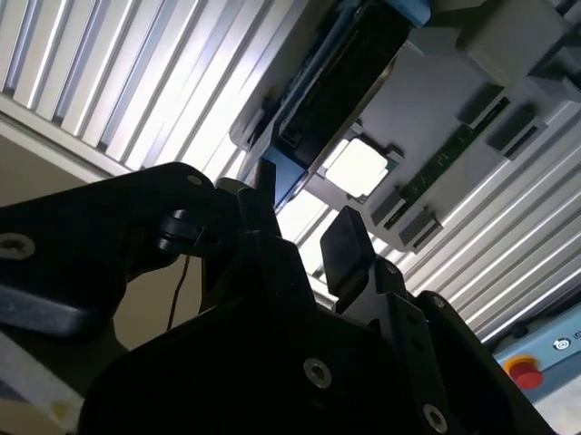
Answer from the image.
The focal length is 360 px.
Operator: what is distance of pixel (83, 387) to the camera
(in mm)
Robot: 57 mm
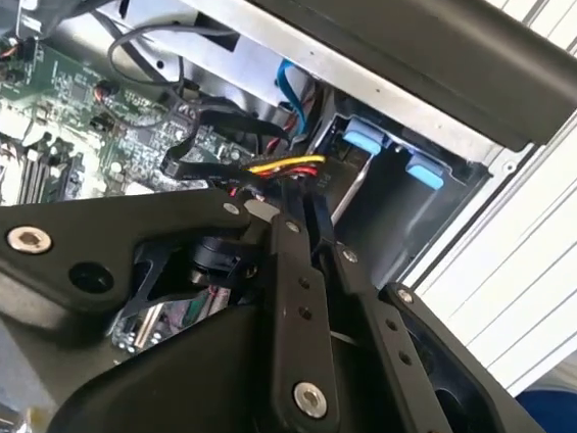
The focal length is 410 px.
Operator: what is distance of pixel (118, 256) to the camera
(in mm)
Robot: 75 mm
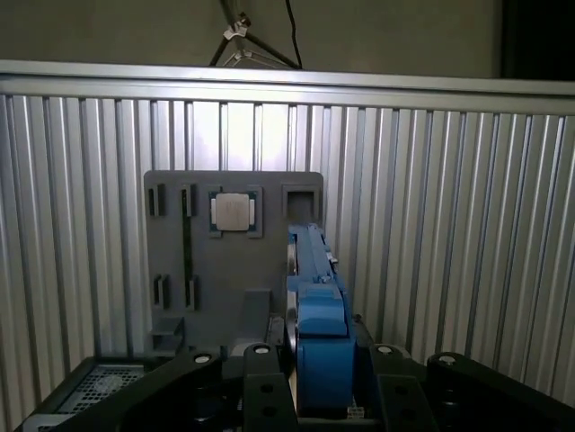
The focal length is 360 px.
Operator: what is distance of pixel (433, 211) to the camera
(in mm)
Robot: 428 mm
